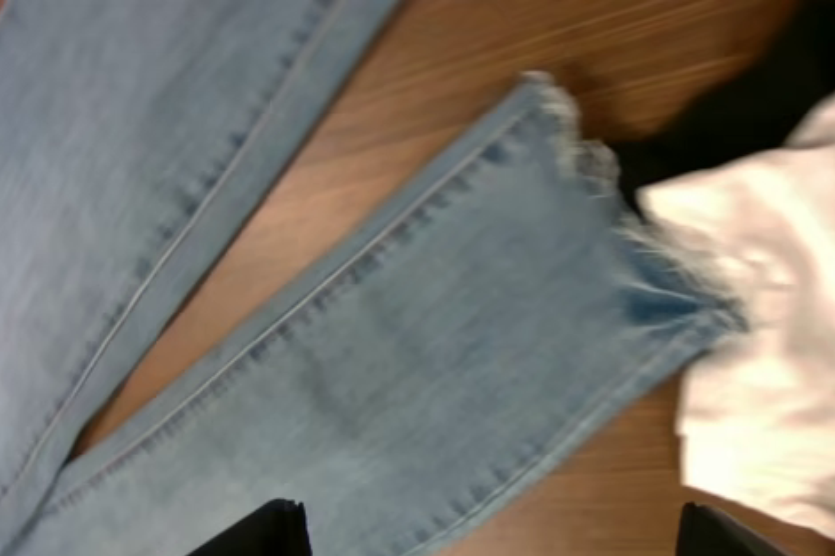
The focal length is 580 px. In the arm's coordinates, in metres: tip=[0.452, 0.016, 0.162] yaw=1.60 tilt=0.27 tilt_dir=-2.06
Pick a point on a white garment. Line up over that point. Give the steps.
White garment: at (791, 215)
Spot straight below the gripper: (585, 287)
Error right in the image ≈ 0.074 m
Error up in the image ≈ 0.037 m
Image right, in the arm's axes = (cos(yaw), sin(yaw)) = (cos(1.60), sin(1.60)) = (-0.029, 1.000)
Image up, in the arm's axes = (-sin(yaw), cos(yaw)) = (-1.000, -0.029)
Move = error right * image right + error up * image up = 0.074 * (-0.029, 1.000) + 0.037 * (-1.000, -0.029) = (-0.039, 0.073) m
Goal = tip + move = (0.452, 0.016) + (-0.039, 0.073) = (0.413, 0.089) m
Distance to move = sqrt((-0.039)^2 + 0.073^2) = 0.083 m
Lined up before moving (within 0.02 m)? 0.083 >= 0.02, so no
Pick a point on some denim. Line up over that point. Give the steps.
Denim: at (139, 105)
Spot straight below the gripper: (585, 287)
Error right in the image ≈ -0.225 m
Error up in the image ≈ 0.078 m
Image right, in the arm's axes = (cos(yaw), sin(yaw)) = (cos(1.60), sin(1.60)) = (-0.029, 1.000)
Image up, in the arm's axes = (-sin(yaw), cos(yaw)) = (-1.000, -0.029)
Move = error right * image right + error up * image up = -0.225 * (-0.029, 1.000) + 0.078 * (-1.000, -0.029) = (-0.071, -0.227) m
Goal = tip + move = (0.452, 0.016) + (-0.071, -0.227) = (0.381, -0.211) m
Distance to move = sqrt((-0.071)^2 + (-0.227)^2) = 0.238 m
Lined up before moving (within 0.02 m)? 0.238 >= 0.02, so no
